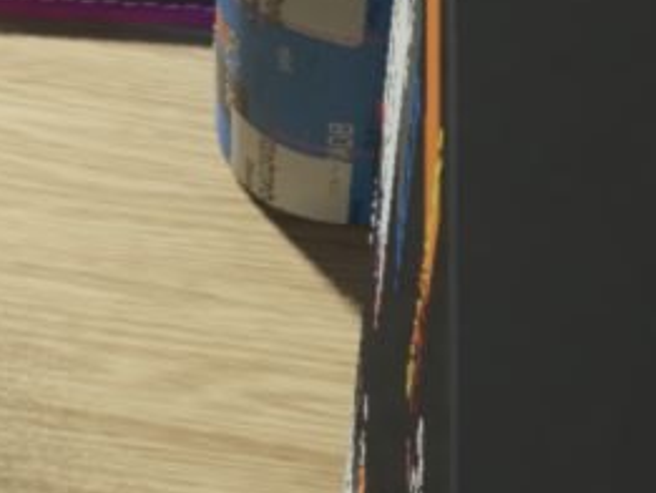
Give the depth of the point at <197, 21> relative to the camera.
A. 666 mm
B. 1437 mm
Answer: A
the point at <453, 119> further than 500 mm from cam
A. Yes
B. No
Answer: B
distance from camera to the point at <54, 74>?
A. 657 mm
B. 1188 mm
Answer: A
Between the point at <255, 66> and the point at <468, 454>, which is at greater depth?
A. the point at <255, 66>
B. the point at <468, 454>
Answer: A
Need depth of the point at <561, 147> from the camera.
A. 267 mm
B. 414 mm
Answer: A
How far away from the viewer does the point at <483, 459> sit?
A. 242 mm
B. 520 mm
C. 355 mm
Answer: A
